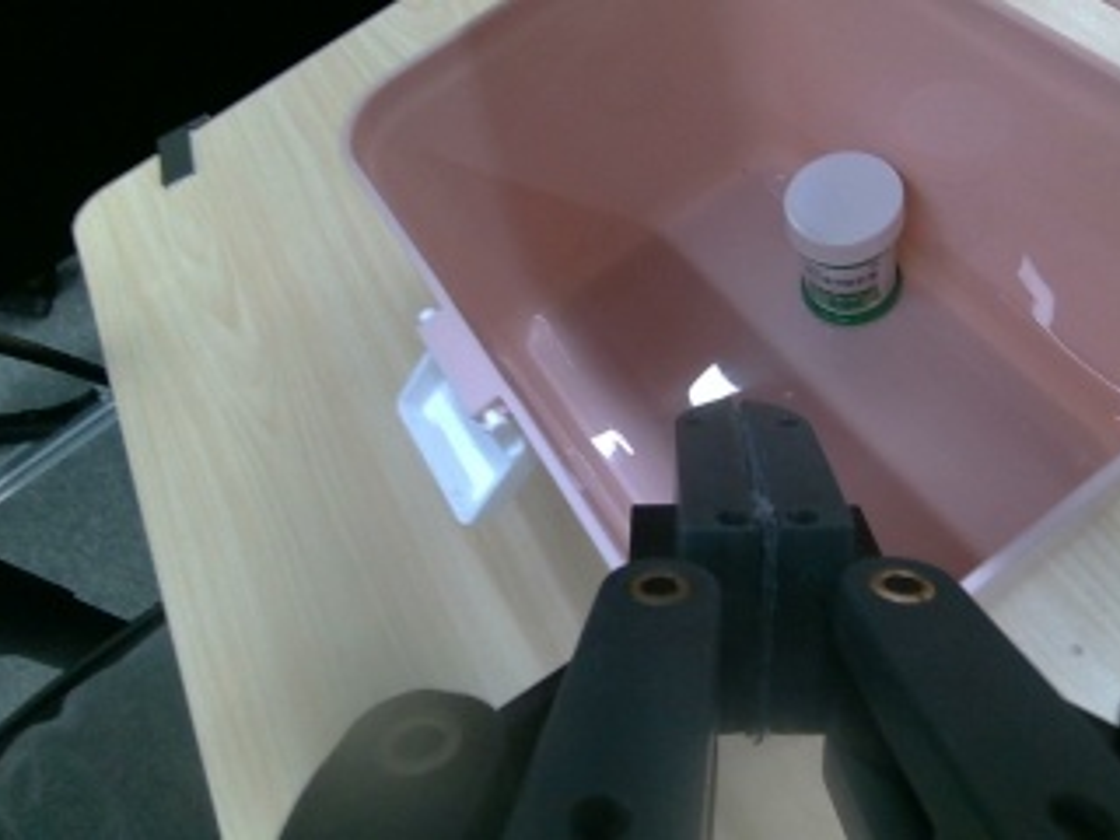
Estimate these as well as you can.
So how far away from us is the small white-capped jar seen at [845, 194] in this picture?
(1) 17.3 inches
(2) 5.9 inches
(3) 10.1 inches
3
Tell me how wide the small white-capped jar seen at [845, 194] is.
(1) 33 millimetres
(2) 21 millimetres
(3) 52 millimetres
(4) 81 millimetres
1
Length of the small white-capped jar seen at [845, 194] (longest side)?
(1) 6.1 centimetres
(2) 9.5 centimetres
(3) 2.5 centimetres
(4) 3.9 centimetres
1
